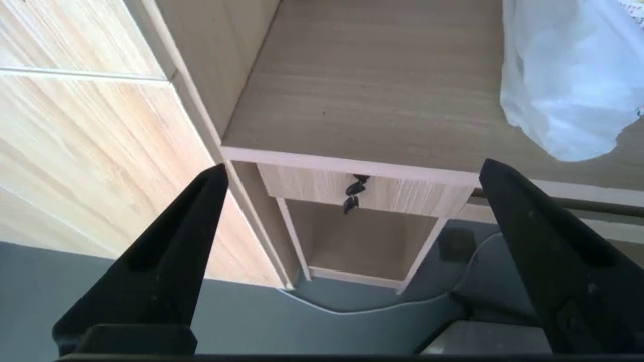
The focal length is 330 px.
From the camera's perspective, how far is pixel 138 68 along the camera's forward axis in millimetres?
300

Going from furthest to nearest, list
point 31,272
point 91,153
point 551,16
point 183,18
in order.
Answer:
1. point 31,272
2. point 91,153
3. point 551,16
4. point 183,18

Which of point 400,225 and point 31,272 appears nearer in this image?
point 400,225

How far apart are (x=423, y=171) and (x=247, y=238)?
389 mm

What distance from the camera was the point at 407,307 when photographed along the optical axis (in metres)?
0.985

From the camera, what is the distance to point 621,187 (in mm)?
357

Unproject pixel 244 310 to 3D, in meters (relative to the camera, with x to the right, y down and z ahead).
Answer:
(-0.235, 0.369, 1.008)

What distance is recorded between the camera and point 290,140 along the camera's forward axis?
0.410m

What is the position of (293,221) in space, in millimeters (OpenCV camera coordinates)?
(-57, 67, 682)

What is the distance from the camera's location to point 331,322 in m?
0.978

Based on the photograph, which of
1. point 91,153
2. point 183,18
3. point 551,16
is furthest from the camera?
point 91,153

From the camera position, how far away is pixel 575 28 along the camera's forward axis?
12.31 inches

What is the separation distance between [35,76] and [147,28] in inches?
6.04

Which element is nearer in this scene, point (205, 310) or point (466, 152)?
point (466, 152)

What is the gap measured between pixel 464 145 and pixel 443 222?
201 millimetres

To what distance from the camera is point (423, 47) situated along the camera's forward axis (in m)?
0.493

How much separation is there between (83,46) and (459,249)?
1065 millimetres

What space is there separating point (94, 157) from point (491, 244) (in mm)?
1085

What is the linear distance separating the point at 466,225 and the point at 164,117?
1023mm

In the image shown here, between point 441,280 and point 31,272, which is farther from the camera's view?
point 31,272

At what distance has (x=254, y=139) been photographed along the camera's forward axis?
0.415 metres

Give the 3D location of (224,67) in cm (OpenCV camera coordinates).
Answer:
(-11.7, -14.8, 40.1)

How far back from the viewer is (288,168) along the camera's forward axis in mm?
457
